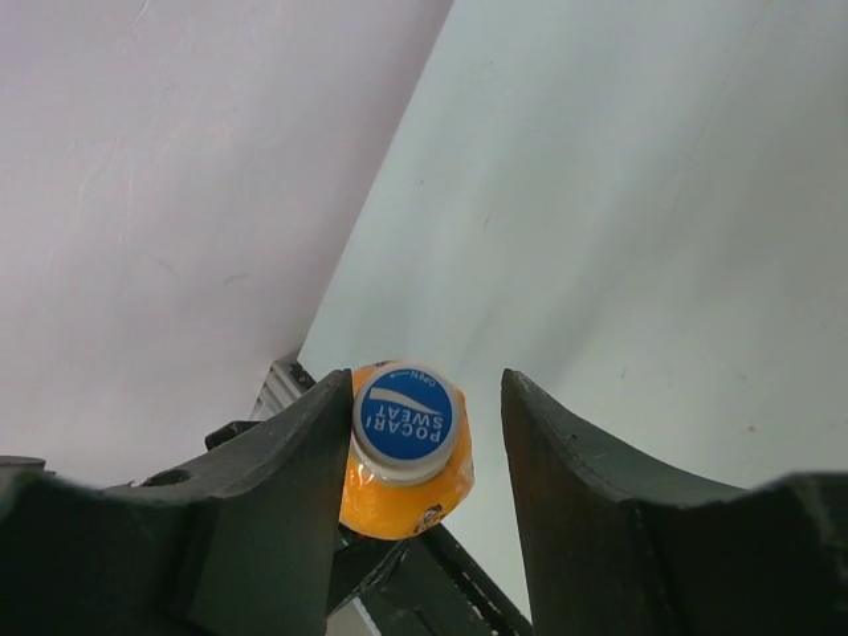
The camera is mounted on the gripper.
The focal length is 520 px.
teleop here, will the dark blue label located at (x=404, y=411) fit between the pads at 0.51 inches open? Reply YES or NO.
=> NO
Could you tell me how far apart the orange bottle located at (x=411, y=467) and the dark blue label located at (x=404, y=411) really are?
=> approximately 0.6 inches
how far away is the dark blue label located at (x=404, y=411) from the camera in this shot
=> approximately 5.8 inches
